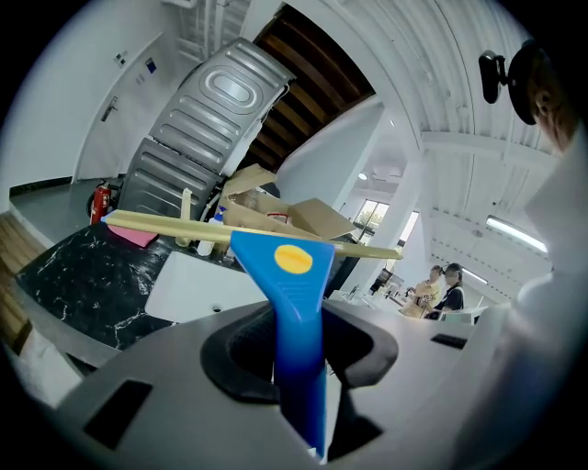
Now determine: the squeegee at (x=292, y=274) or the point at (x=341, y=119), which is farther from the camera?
point at (x=341, y=119)
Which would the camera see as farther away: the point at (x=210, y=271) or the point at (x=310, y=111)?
point at (x=310, y=111)
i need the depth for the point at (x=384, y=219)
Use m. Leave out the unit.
1.51
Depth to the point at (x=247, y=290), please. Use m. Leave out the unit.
0.55
